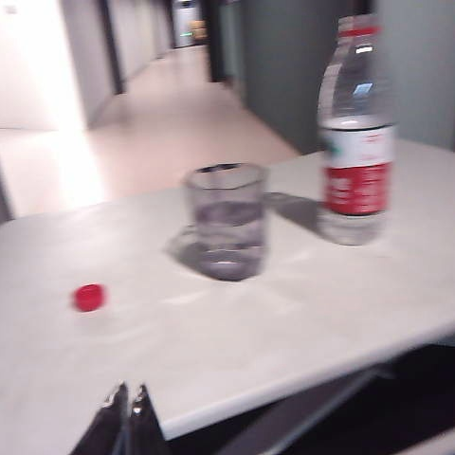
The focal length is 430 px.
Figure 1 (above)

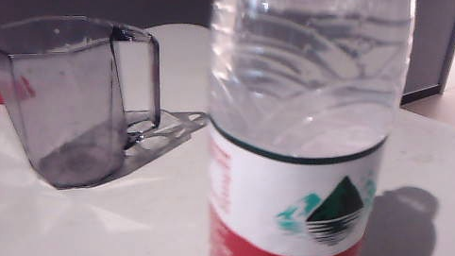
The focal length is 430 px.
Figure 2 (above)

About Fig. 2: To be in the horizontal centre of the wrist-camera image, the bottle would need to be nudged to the left.
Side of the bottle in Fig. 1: right.
